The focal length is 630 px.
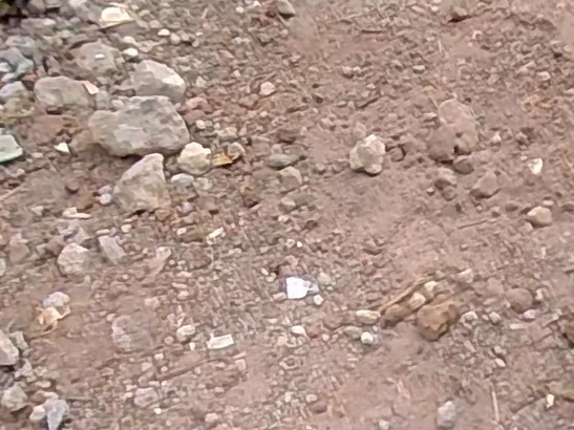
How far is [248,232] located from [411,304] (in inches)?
5.64

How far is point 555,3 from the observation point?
0.665 metres

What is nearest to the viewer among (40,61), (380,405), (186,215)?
(380,405)

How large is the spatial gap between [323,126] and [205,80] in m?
0.131

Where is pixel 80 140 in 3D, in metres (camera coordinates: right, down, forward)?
(-0.185, -0.068, 0.578)

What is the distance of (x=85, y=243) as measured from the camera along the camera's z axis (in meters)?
0.511

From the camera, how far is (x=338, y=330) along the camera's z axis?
452 mm

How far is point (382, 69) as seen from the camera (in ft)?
2.010

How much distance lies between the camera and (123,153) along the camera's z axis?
557 mm

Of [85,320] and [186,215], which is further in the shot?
[186,215]

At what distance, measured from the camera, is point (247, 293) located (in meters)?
0.478

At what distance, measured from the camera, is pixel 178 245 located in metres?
0.504

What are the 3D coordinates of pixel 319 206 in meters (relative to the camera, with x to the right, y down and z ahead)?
(0.027, -0.008, 0.523)

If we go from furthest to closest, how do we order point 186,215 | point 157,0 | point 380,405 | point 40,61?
point 157,0 → point 40,61 → point 186,215 → point 380,405

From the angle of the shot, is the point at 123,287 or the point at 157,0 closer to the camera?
the point at 123,287

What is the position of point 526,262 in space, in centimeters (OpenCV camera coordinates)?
(18.6, 3.7, 47.5)

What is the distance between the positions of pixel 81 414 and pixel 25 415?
0.037 m

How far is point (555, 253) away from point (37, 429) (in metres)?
0.393

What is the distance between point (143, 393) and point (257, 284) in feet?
0.364

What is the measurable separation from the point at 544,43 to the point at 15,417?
0.573 meters

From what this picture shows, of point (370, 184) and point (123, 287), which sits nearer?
point (123, 287)

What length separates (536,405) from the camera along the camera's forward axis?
0.408 meters

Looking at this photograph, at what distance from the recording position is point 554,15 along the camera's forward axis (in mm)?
650
